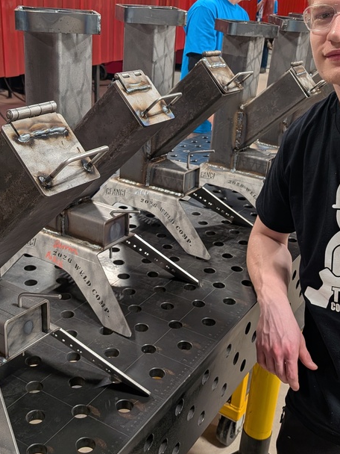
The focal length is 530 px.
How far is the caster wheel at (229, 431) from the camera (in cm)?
200.5
